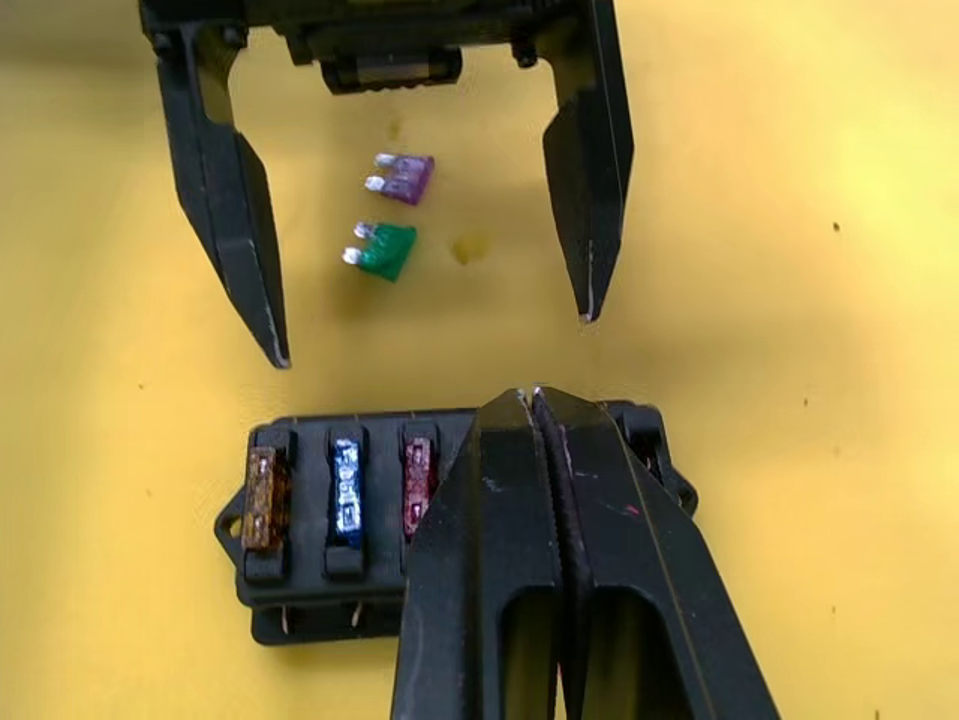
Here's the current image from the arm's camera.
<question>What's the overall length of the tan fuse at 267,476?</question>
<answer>0.8 in</answer>
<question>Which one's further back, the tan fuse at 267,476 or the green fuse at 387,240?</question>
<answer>The green fuse</answer>
